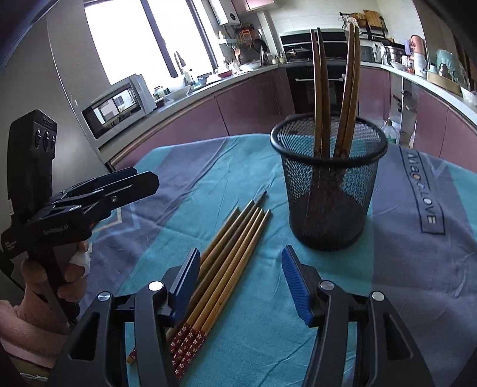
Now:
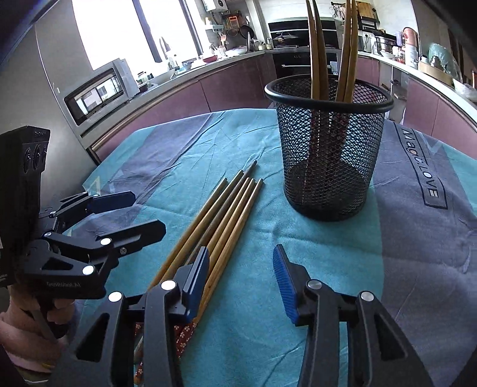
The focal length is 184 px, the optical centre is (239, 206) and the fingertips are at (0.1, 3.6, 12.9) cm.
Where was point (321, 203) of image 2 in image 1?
[319, 236]
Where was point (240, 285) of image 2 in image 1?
[246, 303]
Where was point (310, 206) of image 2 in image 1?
[310, 237]
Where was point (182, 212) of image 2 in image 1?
[198, 236]
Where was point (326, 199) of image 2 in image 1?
[323, 233]
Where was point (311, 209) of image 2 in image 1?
[311, 239]
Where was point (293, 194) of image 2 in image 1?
[296, 227]
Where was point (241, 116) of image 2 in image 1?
[253, 142]
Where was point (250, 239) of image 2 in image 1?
[257, 265]
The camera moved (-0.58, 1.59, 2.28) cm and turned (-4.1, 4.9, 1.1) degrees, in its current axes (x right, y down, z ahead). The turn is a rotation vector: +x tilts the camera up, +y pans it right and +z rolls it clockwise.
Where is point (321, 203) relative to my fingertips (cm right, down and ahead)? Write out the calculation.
In image 1: (319, 236)
Lens distortion: small
Corrected for the turn = (319, 236) rotated by (4.1, -4.9, -1.1) degrees = (301, 221)
Parallax in x = 301 − 321 = -20 px
Pixels from centre = 301 − 239 = 62 px
Depth = (focal length × move right − pixels from centre × move ahead) ÷ parallax = (184 × (-0.58) − 62 × 2.28) ÷ (-20) = (-106.72 − 141.36) ÷ (-20) = -248.08 ÷ (-20) = 12.4 cm
Right of the camera ≈ 5.9 cm
Down from the camera ≈ -0.2 cm
From the fingertips = (right, down, depth) − fingertips = (5.9, -0.2, 12.4) − (0.1, 3.6, 12.9) = (5.8, -3.8, -0.5) cm
Between the fingers? no
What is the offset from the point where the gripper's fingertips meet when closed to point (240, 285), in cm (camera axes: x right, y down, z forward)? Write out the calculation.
In image 1: (246, 303)
Lens distortion: too large to triangulate
Depth ≈ 12.2 cm
Right of the camera ≈ 0.1 cm
Down from the camera ≈ 5.6 cm
From the fingertips = (right, down, depth) − fingertips = (0.1, 5.6, 12.2) − (0.1, 3.6, 12.9) = (0.0, 2.0, -0.7) cm
Between the fingers? maybe
